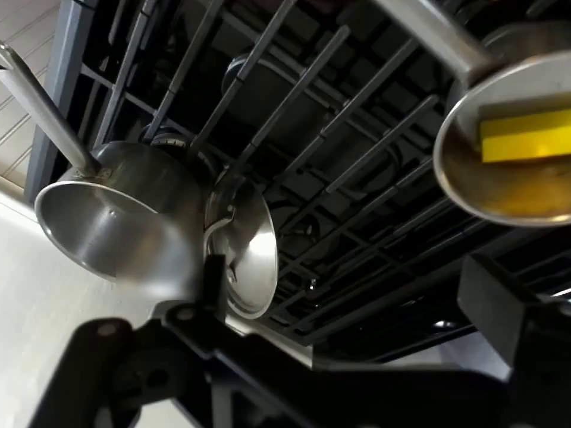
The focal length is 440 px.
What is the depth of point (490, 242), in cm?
49.1
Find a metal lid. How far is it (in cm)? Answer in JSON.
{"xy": [257, 249], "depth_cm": 50.4}
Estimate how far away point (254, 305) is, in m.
0.53
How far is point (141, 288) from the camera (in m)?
0.57
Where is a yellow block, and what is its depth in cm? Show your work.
Pixel: (540, 137)
Edges: (536, 113), (542, 158)
Apparent size = sqrt((542 - 536)**2 + (158 - 113)**2) = 45 px
Physical size ~ 3.8 cm
Distance = focal length * physical size / apparent size = 440 * 3.8 / 45 = 37.2 cm
